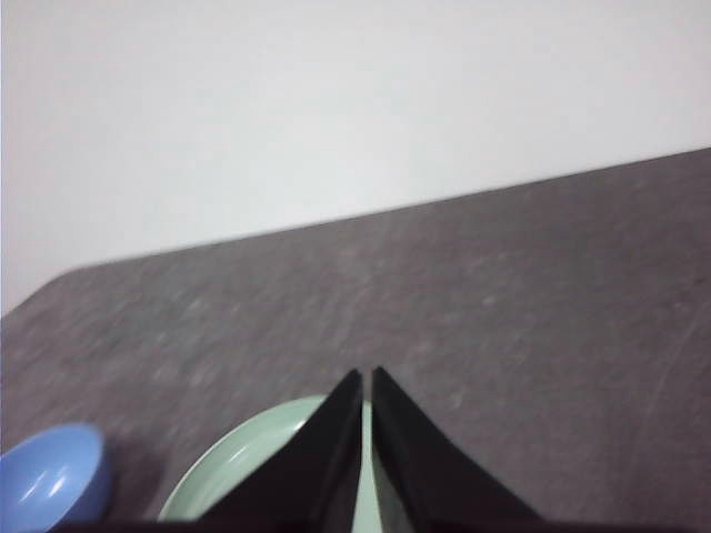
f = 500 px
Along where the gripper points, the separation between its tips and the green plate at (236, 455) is 9.1 in.
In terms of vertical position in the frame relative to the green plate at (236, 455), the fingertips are further up.
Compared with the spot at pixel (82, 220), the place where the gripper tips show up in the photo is lower.
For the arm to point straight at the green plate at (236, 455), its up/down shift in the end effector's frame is 9.1 in down.
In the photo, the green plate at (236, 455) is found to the left of the gripper.
